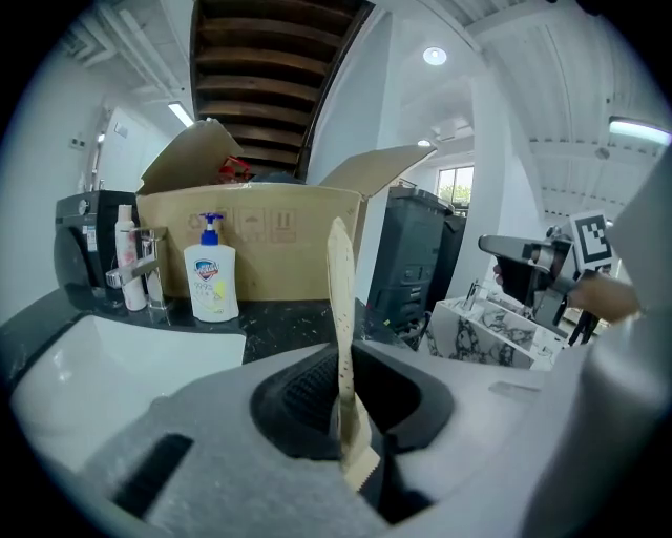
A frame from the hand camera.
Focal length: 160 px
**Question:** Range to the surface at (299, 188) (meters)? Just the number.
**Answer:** 0.279

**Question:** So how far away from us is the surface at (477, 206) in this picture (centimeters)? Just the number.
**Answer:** 86.4

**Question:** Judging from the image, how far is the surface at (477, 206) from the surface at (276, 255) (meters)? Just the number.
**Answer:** 1.281

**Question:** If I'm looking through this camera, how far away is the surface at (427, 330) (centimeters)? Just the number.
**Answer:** 70.2

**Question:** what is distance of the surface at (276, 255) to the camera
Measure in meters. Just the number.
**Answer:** 0.325

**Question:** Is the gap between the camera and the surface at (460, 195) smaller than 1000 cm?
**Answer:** yes

